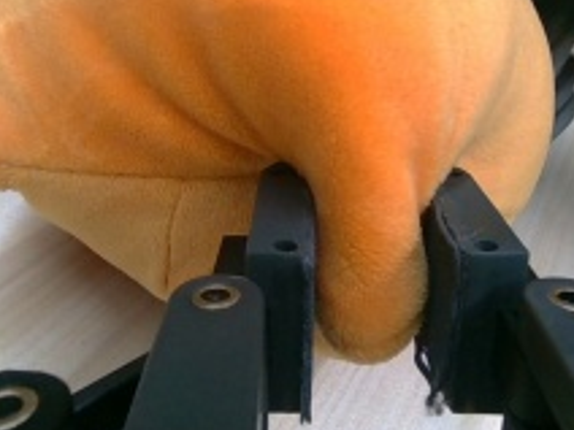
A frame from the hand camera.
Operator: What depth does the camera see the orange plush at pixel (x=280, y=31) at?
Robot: Roughly 7.6cm
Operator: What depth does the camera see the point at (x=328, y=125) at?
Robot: Roughly 7.9cm
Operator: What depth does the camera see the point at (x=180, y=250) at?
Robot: Roughly 10.7cm
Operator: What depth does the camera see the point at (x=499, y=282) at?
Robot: Roughly 7.5cm
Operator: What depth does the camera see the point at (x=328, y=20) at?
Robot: Roughly 7.4cm
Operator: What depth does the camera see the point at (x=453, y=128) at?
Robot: Roughly 8.2cm
